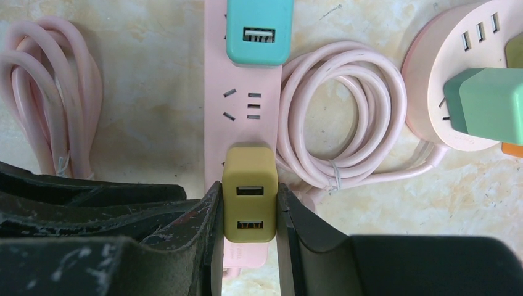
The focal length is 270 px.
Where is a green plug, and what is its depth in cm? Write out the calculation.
Pixel: (486, 105)
Edge pixels: (482, 68), (482, 137)
Span in the image = 137 − 68 = 69 px
Physical span ≈ 4.4 cm
Distance from the camera = focal length × physical span / span in the image = 270 × 4.4 / 69 = 17.2 cm
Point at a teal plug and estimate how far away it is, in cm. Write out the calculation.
Pixel: (259, 31)
Edge pixels: (226, 32), (291, 32)
Span in the image = 291 − 226 = 65 px
Physical span ≈ 2.5 cm
Distance from the camera = focal length × physical span / span in the image = 270 × 2.5 / 65 = 10.4 cm
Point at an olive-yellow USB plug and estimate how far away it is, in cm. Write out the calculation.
Pixel: (248, 169)
Edge pixels: (250, 147), (250, 242)
Span in the image = 242 − 147 = 95 px
Physical span ≈ 4.7 cm
Distance from the camera = focal length × physical span / span in the image = 270 × 4.7 / 95 = 13.4 cm
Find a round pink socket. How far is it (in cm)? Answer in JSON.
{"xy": [459, 55], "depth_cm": 17.8}
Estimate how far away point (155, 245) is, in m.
0.067
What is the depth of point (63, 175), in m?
0.150
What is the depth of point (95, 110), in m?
0.158
